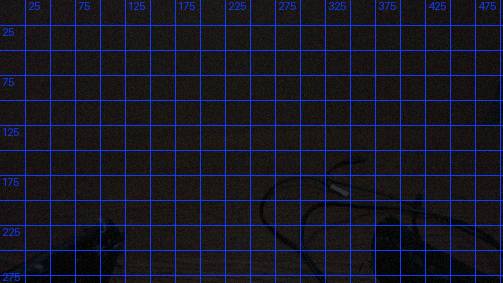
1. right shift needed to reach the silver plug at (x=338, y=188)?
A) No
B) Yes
B
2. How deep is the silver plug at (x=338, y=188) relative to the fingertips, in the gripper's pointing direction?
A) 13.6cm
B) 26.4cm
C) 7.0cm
B
